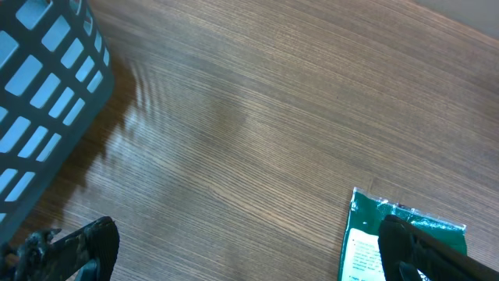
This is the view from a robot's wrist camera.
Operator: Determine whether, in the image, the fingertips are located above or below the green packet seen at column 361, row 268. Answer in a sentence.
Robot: In the image, the fingertips are above the green packet seen at column 361, row 268.
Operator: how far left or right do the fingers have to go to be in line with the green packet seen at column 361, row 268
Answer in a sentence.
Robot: The arm's lateral step to align the jaws with the green packet seen at column 361, row 268 is 4.5 inches to the right.
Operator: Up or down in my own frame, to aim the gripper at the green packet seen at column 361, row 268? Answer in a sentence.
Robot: For pointing at the green packet seen at column 361, row 268, the required vertical shift in the gripper's own frame is down.
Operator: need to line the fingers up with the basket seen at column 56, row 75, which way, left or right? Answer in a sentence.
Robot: From the hand's current position, the basket seen at column 56, row 75 is to the left.
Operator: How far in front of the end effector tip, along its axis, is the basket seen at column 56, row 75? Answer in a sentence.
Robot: The remaining forward travel before the fingers are even with the basket seen at column 56, row 75 is 4.6 inches.
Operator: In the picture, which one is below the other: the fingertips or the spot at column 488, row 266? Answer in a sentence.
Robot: In the picture, the spot at column 488, row 266 is below the fingertips.
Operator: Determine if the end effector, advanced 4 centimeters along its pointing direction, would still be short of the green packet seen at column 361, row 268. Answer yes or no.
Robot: Yes.
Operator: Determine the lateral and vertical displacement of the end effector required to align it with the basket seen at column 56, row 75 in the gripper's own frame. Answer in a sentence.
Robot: To line the gripper up with the basket seen at column 56, row 75 in its own frame, it should move 5.6 inches to the left and 1.3 inches up.
